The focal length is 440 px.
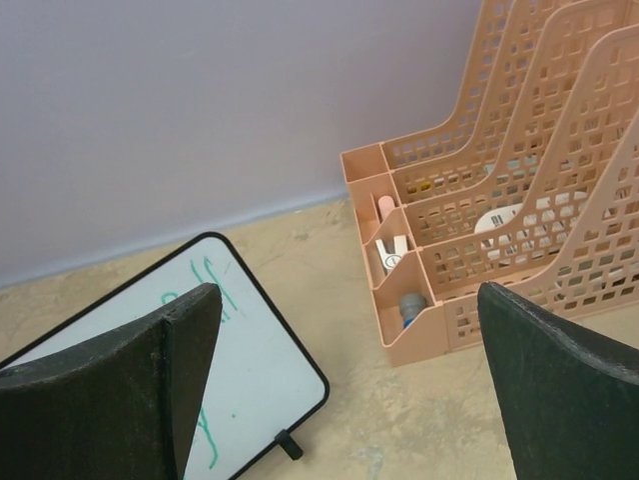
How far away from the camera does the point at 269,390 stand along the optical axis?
1.401ft

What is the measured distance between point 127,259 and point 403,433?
568mm

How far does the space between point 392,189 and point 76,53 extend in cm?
45.0

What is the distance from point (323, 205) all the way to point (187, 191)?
0.227 metres

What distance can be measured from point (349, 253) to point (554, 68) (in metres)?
0.343

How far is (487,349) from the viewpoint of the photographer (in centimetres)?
13.7

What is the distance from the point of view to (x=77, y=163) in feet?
2.264

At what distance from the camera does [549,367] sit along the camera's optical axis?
0.306ft

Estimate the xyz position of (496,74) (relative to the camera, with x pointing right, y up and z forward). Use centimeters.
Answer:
(21.7, 20.3, 51.7)

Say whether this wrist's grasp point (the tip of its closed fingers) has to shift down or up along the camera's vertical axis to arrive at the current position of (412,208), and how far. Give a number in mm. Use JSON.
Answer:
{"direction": "up", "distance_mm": 57}

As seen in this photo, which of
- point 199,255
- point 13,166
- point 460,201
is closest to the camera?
point 199,255

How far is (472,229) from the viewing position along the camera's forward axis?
56.8cm

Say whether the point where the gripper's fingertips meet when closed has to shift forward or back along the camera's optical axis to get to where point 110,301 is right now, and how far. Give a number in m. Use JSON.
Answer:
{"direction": "forward", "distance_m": 0.242}

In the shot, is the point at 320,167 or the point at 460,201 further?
the point at 320,167

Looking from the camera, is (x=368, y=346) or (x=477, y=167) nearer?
(x=368, y=346)

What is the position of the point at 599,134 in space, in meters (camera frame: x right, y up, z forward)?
(0.277, 0.105, 0.408)

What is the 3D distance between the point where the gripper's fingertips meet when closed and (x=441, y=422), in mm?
336

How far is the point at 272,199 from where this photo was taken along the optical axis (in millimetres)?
756

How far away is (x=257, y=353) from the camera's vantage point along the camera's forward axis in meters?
0.425

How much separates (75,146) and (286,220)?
12.99 inches

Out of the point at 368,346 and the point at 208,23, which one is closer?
the point at 368,346

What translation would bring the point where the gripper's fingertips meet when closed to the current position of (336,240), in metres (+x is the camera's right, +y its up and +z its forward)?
(0.017, 0.017, 0.511)

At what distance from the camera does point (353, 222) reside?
2.220ft

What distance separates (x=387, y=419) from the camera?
438 millimetres

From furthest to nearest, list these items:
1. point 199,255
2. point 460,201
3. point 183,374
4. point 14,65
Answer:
point 14,65, point 460,201, point 199,255, point 183,374

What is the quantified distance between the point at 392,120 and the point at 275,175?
0.690 feet

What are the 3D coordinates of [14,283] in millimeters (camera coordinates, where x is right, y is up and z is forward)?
(-551, -79, 823)
